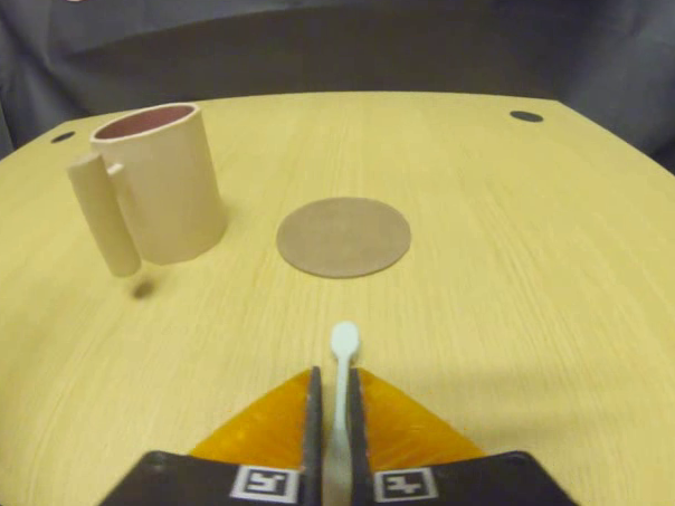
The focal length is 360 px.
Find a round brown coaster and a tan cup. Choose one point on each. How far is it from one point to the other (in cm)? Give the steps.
Round brown coaster: at (342, 236), depth ≈ 24.3 cm
Tan cup: at (162, 184), depth ≈ 18.8 cm
Offset across the image ≈ 11.0 cm
Depth offset = 24.3 - 18.8 = 5.5 cm
Total distance = sqrt(offset across the image^2 + depth offset^2) = sqrt(11.0^2 + 5.5^2) = 12.3 cm
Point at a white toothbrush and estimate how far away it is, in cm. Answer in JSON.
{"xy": [343, 353], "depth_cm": 15.6}
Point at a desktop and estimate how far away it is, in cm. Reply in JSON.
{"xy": [519, 274], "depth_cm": 20.4}
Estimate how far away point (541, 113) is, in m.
0.51
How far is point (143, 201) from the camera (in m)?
0.19
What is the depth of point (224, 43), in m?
0.56
